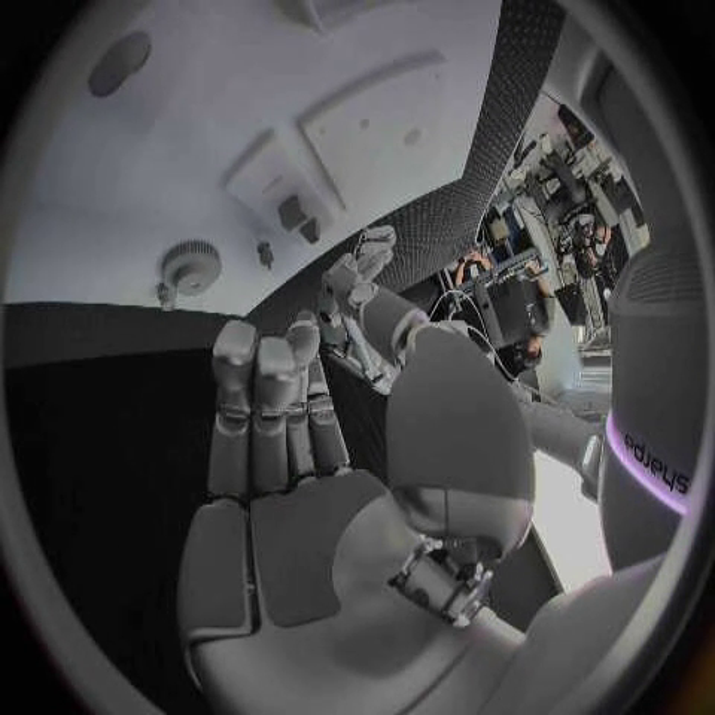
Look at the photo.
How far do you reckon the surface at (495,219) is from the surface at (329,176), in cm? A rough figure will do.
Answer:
152 centimetres
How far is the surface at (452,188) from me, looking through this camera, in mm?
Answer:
237 millimetres
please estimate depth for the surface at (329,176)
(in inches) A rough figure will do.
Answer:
6 inches
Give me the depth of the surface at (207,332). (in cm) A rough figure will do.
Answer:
31 centimetres
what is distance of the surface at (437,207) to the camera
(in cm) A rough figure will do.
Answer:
28 centimetres
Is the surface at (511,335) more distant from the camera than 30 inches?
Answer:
yes
